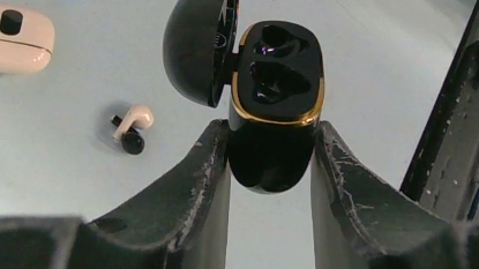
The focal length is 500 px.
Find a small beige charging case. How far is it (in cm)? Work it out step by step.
Position in the image: (6, 38)
Edge pixels: (0, 71), (12, 5)
Size in the image = sqrt((12 - 0)^2 + (71 - 5)^2) = 67 px
True size: about 4.3 cm
Distance from the camera = focal length * true size / size in the image = 500 * 4.3 / 67 = 32.1 cm
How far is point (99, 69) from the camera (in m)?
0.354
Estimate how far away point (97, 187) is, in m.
0.323
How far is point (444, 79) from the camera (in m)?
0.532
